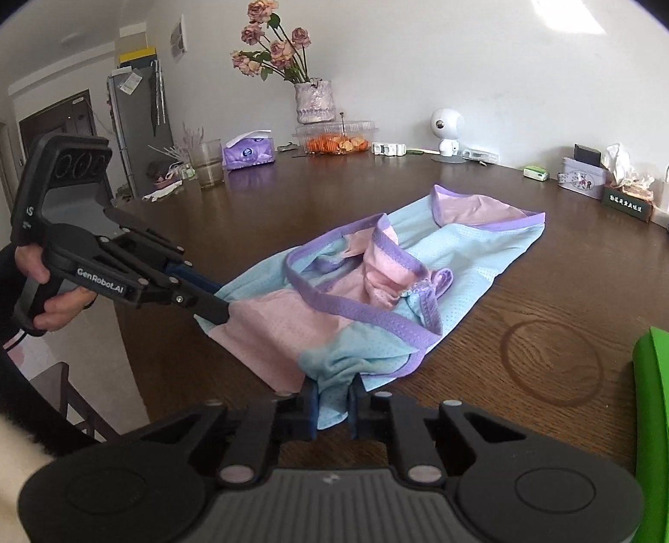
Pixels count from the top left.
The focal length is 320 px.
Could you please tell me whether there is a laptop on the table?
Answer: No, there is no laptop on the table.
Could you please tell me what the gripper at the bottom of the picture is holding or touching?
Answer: It is touching a light blue and pink piece of fabric with purple trim.
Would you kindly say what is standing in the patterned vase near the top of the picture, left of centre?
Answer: It is a bunch of pink flowers with green leaves.
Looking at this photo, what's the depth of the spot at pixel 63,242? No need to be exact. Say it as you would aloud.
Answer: Six inches
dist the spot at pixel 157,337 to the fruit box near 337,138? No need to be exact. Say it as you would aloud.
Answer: Thirty-two inches
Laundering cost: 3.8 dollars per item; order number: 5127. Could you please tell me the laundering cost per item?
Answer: The laundering cost is 3.8 dollars per item.
